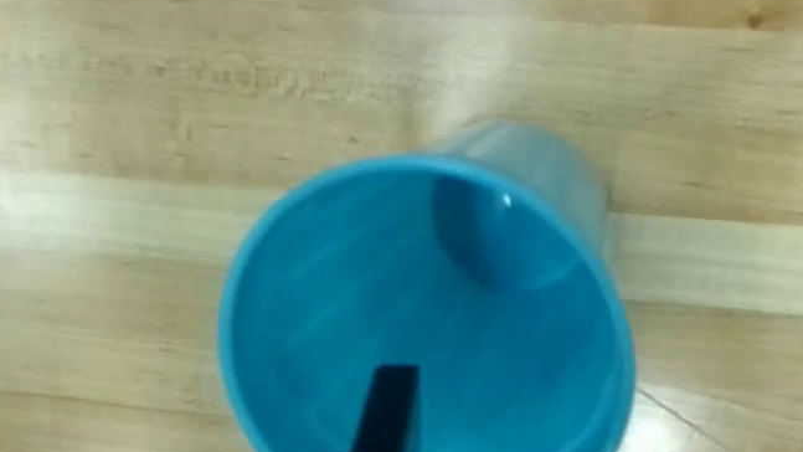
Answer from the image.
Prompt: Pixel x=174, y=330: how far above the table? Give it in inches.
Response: about 0.0 inches

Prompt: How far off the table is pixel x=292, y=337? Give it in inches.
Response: about 3.8 inches

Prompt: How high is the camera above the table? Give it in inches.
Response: about 10.3 inches

